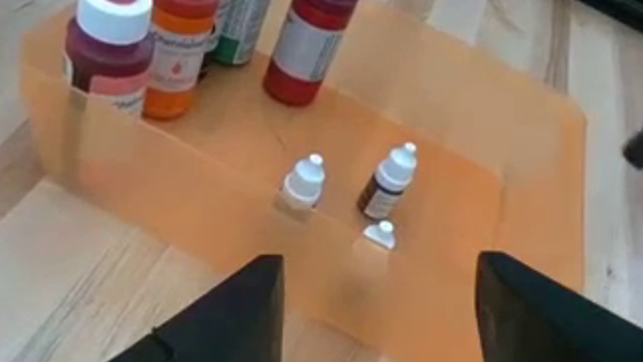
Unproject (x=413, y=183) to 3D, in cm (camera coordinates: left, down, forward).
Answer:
(-5.5, 0.2, 38.5)

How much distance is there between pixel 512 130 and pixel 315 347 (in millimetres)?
200

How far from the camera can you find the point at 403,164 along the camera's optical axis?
0.324 metres

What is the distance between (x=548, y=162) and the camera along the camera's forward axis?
0.382 meters

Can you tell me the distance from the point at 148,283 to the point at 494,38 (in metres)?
0.394

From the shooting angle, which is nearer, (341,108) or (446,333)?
(446,333)

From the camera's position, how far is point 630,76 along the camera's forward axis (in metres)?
0.601

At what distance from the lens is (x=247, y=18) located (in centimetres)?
37.2

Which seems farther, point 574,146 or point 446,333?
point 574,146

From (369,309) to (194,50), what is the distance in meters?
0.149

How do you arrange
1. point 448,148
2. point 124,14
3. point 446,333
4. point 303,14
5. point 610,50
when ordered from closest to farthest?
point 124,14, point 446,333, point 303,14, point 448,148, point 610,50

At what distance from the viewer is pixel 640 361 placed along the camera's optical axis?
0.067 metres

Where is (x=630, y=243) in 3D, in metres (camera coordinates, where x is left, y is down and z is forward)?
(-0.202, 0.041, 0.419)

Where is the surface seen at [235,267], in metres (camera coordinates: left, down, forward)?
(0.038, 0.039, 0.292)

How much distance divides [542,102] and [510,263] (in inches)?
12.22

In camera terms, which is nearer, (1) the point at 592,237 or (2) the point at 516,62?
(1) the point at 592,237

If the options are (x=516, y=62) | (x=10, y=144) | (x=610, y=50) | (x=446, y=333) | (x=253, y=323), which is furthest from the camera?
(x=610, y=50)

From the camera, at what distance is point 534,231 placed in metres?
0.339

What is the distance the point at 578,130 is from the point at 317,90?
0.522 feet

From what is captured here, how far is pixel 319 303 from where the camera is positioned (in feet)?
0.952

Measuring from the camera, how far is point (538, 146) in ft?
1.291

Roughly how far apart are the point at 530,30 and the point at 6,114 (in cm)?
45.6

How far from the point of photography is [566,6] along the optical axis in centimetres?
66.4
